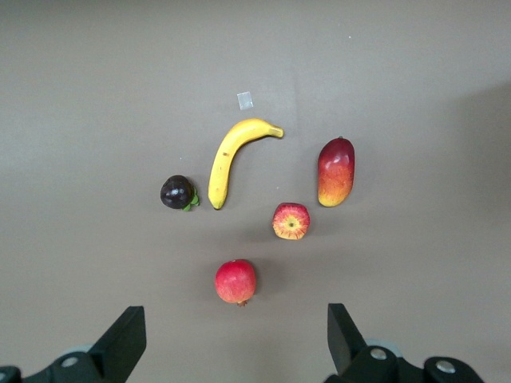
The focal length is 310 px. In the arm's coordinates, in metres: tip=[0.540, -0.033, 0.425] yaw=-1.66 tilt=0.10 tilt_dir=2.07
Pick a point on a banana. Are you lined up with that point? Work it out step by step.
Banana: at (251, 129)
Spot straight below the gripper: (271, 195)
Gap right in the image: about -0.032 m
Gap up in the image: about 0.121 m
Image right, in the arm's axes = (cos(yaw), sin(yaw)) = (cos(-1.66), sin(-1.66)) = (-0.089, -0.996)
Image up, in the arm's axes = (-sin(yaw), cos(yaw)) = (0.996, -0.089)
Move = gap right * image right + gap up * image up = -0.032 * (-0.089, -0.996) + 0.121 * (0.996, -0.089) = (0.123, 0.021) m
New position = tip + move = (0.540, -0.033) + (0.123, 0.021) = (0.663, -0.012) m
Length of the move = sqrt(0.123^2 + 0.021^2) = 0.125 m
Lined up (within 0.02 m)? 0.125 >= 0.02, so no
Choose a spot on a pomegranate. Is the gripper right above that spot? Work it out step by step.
Pomegranate: at (235, 279)
Spot straight below the gripper: (271, 195)
Gap right in the image: about -0.063 m
Gap up in the image: about -0.141 m
Image right, in the arm's axes = (cos(yaw), sin(yaw)) = (cos(-1.66), sin(-1.66)) = (-0.089, -0.996)
Image up, in the arm's axes = (-sin(yaw), cos(yaw)) = (0.996, -0.089)
Move = gap right * image right + gap up * image up = -0.063 * (-0.089, -0.996) + (-0.141) * (0.996, -0.089) = (-0.135, 0.075) m
New position = tip + move = (0.540, -0.033) + (-0.135, 0.075) = (0.405, 0.042) m
Length of the move = sqrt((-0.135)^2 + 0.075^2) = 0.154 m
Lined up (within 0.02 m)? 0.154 >= 0.02, so no
